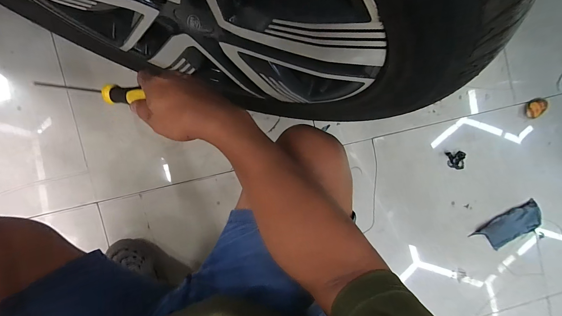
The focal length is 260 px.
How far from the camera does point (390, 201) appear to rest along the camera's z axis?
766 mm

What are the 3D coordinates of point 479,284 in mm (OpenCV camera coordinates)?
(583, 372, 786)

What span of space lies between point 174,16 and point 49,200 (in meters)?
0.628

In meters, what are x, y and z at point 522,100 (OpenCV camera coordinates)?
(0.726, -0.172, 0.812)

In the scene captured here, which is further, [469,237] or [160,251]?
[469,237]

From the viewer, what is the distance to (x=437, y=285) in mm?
822

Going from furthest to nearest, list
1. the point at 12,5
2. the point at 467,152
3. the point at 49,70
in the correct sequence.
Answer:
the point at 467,152 > the point at 49,70 > the point at 12,5

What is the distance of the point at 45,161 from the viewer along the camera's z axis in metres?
0.672

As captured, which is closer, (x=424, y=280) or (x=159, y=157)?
(x=159, y=157)

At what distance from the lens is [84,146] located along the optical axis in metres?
0.679

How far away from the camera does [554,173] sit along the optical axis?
2.750 feet

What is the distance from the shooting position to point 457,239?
2.617 feet

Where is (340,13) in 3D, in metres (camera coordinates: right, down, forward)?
(0.054, -0.133, 0.245)

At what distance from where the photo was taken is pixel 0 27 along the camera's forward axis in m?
0.619

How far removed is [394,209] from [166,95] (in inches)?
27.62

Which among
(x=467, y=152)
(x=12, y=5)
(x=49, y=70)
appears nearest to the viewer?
(x=12, y=5)

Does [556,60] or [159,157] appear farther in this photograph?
[556,60]

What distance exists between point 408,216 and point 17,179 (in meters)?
1.063

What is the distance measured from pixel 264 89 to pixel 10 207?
28.42 inches

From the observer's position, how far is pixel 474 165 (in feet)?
2.562

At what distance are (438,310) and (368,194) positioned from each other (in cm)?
47.0

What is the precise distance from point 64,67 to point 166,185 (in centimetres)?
39.3

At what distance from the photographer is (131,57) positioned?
0.542 meters
